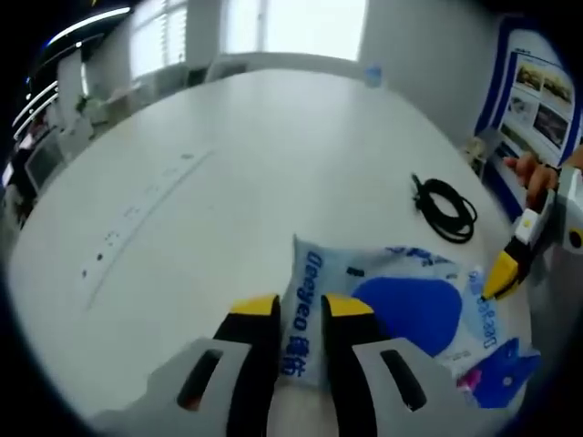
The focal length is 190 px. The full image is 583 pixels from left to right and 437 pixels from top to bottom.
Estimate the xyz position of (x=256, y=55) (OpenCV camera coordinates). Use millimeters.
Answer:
(-522, -1933, 1725)

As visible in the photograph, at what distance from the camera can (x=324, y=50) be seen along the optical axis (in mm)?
1544

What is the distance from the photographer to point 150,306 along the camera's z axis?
0.111 metres

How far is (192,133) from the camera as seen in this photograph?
317 millimetres

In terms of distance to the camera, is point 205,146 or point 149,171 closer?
point 149,171

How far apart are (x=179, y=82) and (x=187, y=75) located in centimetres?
12.7

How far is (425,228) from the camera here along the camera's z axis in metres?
0.200

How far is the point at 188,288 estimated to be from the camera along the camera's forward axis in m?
0.130

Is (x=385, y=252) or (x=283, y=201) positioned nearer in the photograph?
(x=385, y=252)

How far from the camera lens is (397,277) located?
5.60 inches

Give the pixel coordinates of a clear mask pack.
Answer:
(402, 304)

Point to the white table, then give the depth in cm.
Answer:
[255,173], 23.6 cm

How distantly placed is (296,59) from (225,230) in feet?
7.696

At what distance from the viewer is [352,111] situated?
487mm

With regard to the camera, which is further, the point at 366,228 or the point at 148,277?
the point at 366,228

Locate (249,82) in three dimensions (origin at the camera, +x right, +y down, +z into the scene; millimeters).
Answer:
(-241, -637, 751)

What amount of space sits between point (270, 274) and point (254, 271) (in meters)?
0.013

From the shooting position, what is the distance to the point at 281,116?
38.8 centimetres

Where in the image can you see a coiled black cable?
(447, 210)

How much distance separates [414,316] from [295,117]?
413 millimetres
